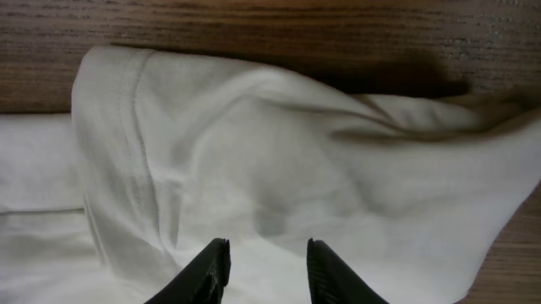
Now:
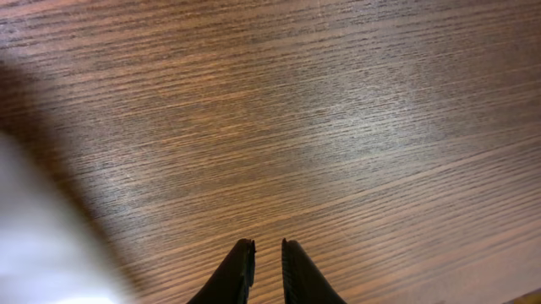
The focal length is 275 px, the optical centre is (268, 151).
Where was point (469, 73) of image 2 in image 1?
out of view
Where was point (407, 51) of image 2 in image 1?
out of view
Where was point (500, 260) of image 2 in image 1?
out of view
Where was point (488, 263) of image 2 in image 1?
out of view
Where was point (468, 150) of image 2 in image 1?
out of view
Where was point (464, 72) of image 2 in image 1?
out of view
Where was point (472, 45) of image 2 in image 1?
out of view
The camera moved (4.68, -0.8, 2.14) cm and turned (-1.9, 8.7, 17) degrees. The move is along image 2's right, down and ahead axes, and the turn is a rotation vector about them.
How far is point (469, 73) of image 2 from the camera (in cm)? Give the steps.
Same point in image 1: out of view, so can't triangulate
Estimated depth ~ 14.2 cm
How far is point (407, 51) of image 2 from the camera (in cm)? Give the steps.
Same point in image 1: out of view, so can't triangulate
Estimated depth ~ 12.6 cm
